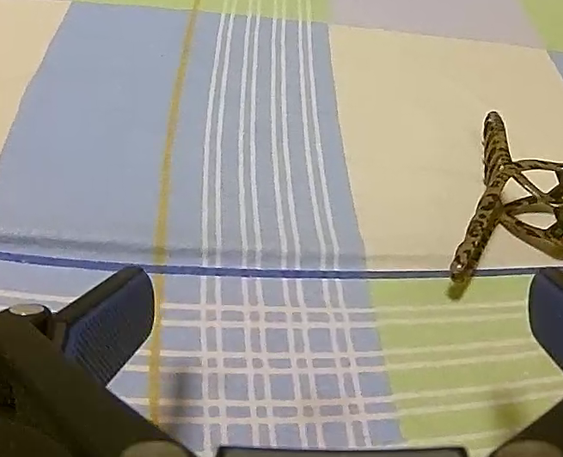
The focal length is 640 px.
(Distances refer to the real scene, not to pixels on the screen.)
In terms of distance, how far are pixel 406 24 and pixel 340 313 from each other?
21.4 cm

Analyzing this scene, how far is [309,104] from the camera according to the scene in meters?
0.301

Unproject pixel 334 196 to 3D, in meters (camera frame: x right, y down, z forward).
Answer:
(0.022, -0.013, 0.263)

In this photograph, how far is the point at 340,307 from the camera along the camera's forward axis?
22.6 centimetres

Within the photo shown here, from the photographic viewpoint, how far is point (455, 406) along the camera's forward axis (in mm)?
205

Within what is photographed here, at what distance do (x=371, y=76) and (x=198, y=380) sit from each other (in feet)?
0.632

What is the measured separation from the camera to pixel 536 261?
0.829ft

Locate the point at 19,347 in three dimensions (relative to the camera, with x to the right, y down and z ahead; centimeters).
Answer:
(-3.9, 1.9, 8.9)

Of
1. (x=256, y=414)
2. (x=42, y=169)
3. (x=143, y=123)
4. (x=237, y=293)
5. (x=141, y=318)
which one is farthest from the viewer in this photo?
(x=143, y=123)

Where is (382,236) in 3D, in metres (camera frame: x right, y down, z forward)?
(0.040, 0.004, 0.252)

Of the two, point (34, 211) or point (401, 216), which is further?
point (401, 216)

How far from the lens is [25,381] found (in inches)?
3.20

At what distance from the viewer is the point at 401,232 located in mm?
254

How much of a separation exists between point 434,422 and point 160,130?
16.3cm

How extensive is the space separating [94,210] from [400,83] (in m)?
0.172

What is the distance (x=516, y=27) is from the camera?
1.278 ft

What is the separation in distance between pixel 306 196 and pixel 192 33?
0.403 ft

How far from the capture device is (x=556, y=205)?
10.50 inches

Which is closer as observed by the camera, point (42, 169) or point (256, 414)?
point (256, 414)

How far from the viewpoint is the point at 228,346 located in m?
0.209

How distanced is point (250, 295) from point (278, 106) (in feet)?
0.355

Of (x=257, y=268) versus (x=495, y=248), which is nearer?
(x=257, y=268)

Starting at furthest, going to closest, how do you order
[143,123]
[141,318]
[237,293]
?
1. [143,123]
2. [237,293]
3. [141,318]
